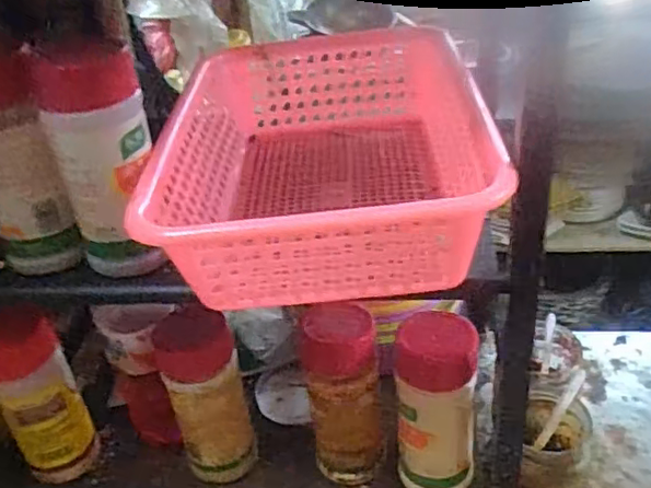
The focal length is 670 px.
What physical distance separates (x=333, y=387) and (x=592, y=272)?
1305 mm

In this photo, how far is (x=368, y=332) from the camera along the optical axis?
53.3 cm

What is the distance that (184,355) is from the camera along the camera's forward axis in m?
0.565

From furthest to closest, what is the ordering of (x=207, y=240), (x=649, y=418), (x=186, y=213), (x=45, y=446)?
(x=649, y=418) > (x=45, y=446) > (x=186, y=213) > (x=207, y=240)

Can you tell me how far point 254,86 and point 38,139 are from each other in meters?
0.228

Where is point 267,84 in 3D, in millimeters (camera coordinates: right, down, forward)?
(-55, -152, 636)

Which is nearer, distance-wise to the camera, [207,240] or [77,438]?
[207,240]

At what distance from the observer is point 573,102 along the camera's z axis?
1561 millimetres

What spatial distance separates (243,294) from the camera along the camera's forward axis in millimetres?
431

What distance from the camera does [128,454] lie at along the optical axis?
693mm

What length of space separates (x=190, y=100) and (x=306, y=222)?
218 millimetres

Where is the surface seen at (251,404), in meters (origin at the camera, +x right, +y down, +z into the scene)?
(-0.076, 0.165, 0.685)

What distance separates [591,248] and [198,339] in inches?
52.53

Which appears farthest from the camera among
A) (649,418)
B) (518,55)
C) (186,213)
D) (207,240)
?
(518,55)

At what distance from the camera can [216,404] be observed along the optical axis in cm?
57.6

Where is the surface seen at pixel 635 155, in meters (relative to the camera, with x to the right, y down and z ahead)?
(0.742, -0.211, 1.586)

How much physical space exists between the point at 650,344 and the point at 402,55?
0.474 metres

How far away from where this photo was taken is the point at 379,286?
42.7cm

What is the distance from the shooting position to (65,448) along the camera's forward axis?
0.618 meters

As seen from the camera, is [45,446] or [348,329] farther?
[45,446]

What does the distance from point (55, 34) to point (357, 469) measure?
548 mm

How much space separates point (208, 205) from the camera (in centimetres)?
51.9

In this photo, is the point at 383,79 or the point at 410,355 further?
the point at 383,79
